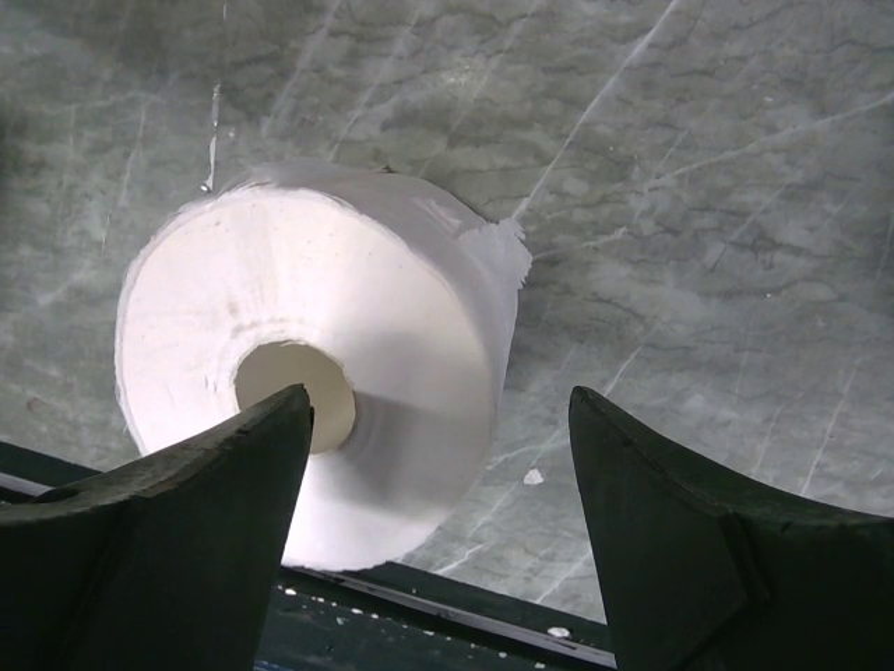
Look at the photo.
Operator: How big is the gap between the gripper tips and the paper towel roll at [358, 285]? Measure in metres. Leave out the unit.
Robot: 0.038
